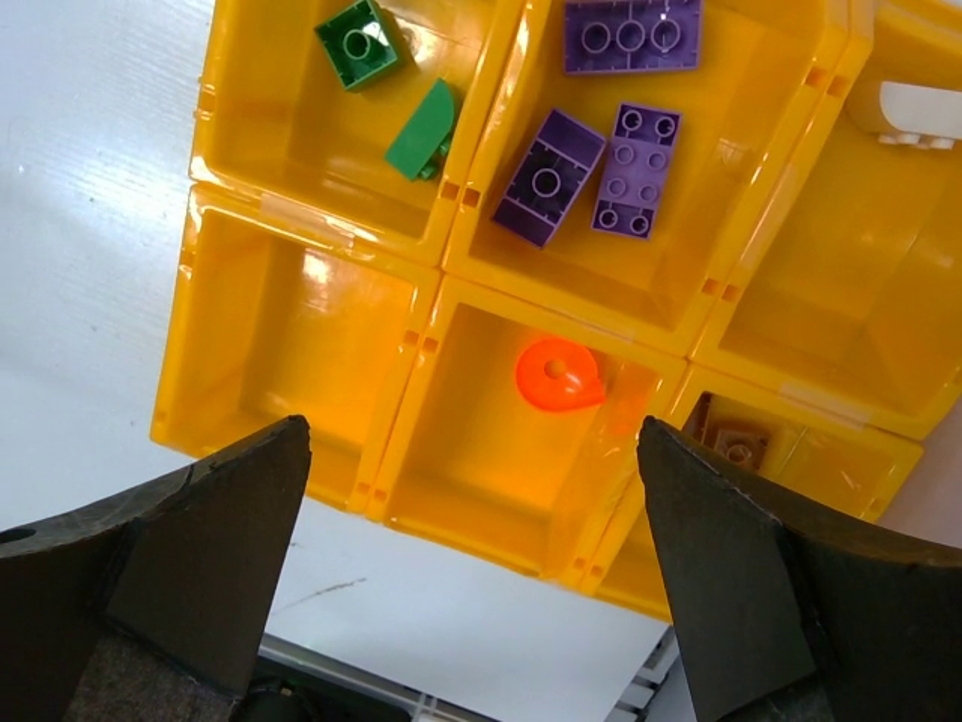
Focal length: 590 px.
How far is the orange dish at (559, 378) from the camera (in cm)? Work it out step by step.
Actual size ≈ 4.7 cm
Edge pixels: (516, 375), (598, 375)
Size in the image = 598 - 516 = 82 px
Depth = focal length × actual size / size in the image = 590 × 4.7 / 82 = 33.8 cm
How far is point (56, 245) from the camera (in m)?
0.360
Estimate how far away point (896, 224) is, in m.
0.308
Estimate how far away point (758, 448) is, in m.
0.349
